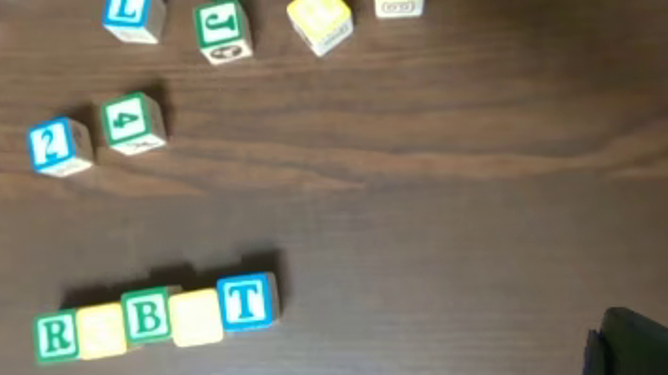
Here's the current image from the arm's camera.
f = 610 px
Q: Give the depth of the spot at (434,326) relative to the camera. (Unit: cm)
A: roughly 38 centimeters
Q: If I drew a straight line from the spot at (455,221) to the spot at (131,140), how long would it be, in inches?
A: roughly 8 inches
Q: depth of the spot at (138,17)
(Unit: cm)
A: roughly 39 centimeters
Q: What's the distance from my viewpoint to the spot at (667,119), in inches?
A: roughly 15 inches
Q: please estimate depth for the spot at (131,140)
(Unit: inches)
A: roughly 15 inches
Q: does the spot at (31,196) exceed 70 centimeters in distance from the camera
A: no
